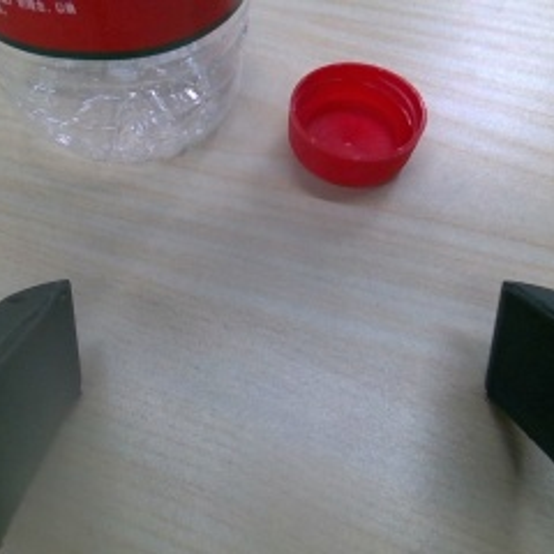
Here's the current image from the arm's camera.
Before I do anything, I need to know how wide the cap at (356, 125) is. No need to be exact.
3 cm
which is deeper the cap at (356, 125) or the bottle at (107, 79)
the cap
